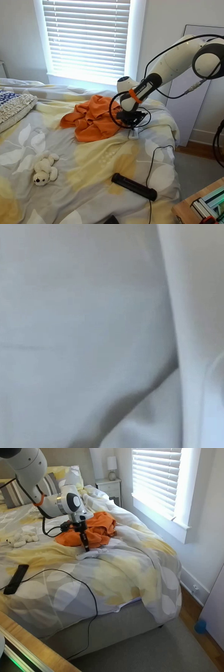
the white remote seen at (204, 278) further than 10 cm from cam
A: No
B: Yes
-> B: Yes
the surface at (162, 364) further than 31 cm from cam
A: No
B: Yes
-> A: No
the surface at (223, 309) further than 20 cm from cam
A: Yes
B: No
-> B: No
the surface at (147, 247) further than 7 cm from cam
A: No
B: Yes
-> B: Yes
